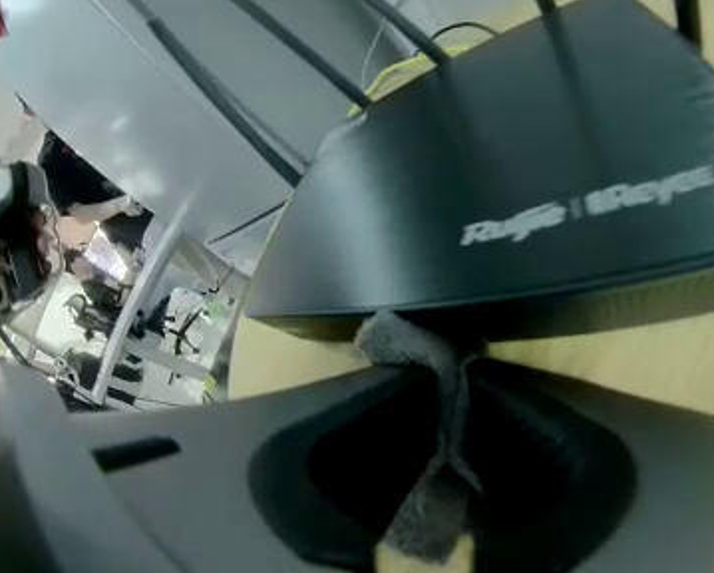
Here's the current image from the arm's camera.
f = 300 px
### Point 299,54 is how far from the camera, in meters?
0.205 m

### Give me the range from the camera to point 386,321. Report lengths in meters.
0.118 m

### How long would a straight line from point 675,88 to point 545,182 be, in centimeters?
5.6 cm

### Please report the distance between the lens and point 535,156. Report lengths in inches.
3.1 in

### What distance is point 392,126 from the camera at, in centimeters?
16.7 cm

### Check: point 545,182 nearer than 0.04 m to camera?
no

